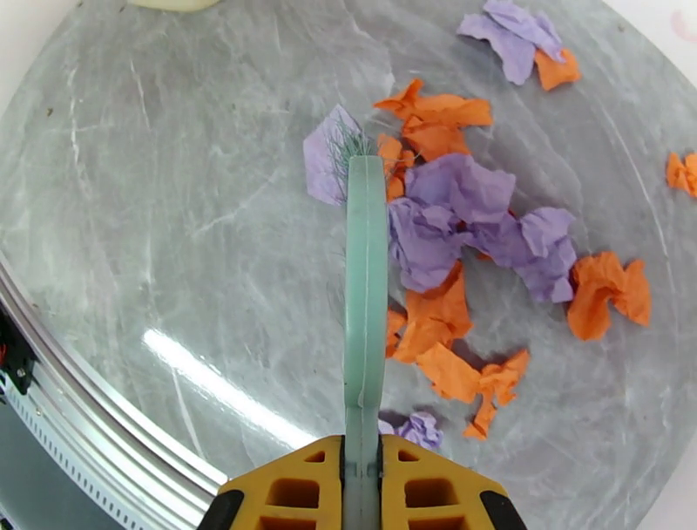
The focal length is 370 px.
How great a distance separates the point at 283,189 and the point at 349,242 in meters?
0.217

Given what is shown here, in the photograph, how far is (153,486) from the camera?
10.65 inches

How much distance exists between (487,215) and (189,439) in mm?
314

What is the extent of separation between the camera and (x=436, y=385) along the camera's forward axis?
266 mm

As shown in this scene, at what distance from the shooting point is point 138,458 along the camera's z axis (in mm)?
273

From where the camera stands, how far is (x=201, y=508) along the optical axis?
0.885ft

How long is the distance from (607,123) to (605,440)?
32.1cm

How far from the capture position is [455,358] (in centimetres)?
25.8

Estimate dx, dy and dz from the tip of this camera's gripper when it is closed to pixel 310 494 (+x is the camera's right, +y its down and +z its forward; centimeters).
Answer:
(-1.3, 0.3, -1.9)

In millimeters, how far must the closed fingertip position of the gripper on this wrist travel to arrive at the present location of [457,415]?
210

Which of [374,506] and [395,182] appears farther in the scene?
[395,182]

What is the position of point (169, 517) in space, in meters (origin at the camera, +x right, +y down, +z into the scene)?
(-0.196, 0.260, 0.267)

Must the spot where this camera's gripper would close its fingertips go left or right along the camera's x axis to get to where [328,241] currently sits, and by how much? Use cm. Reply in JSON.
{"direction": "left", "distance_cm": 2.5}

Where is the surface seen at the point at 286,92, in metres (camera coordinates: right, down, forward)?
(-0.063, -0.151, 0.291)

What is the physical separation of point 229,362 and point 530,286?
0.251 metres

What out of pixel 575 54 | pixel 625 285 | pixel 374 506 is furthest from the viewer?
pixel 575 54

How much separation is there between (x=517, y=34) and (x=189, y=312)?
404 millimetres

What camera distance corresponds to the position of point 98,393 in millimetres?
278

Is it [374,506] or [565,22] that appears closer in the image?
[374,506]

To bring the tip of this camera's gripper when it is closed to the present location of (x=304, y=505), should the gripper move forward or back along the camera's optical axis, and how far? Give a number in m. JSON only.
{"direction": "back", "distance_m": 0.017}

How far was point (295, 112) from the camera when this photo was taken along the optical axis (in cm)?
29.0

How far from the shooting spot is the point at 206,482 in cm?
27.2

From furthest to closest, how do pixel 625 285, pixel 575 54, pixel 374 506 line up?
pixel 575 54, pixel 625 285, pixel 374 506

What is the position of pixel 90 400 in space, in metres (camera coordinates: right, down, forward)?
(-0.277, 0.139, 0.278)

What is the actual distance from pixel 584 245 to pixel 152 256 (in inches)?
14.98

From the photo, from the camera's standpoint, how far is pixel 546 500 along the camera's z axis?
263mm
